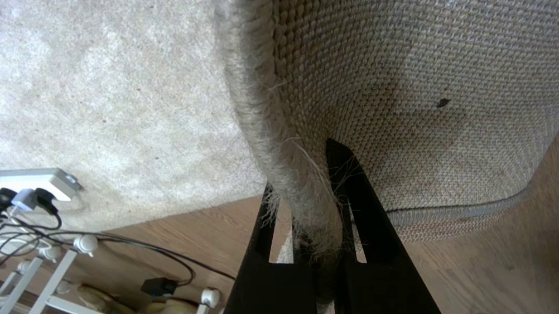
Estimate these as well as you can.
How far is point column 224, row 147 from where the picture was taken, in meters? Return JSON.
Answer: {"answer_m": 0.47}
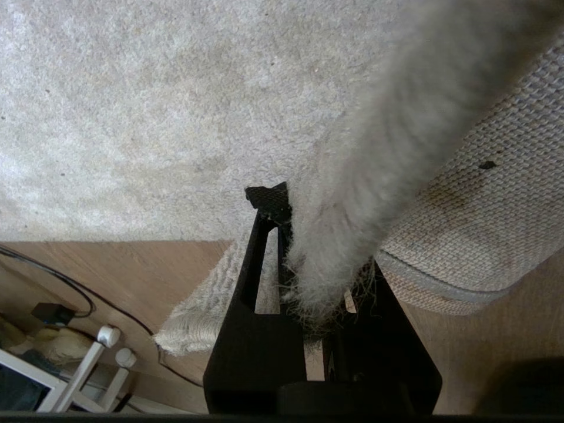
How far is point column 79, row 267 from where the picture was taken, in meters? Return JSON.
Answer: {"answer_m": 0.72}
